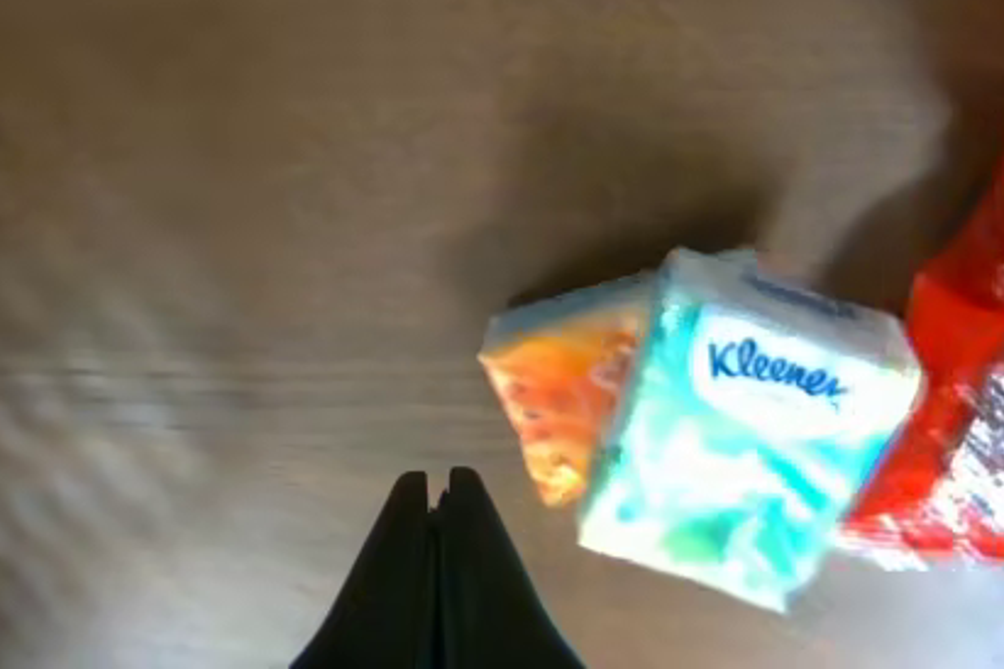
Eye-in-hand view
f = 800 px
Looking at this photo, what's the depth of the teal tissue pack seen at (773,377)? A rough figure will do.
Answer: In camera coordinates, the teal tissue pack seen at (773,377) has a depth of 16 cm.
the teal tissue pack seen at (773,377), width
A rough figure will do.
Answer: A grasp on the teal tissue pack seen at (773,377) requires a jaw opening of about 5 cm.
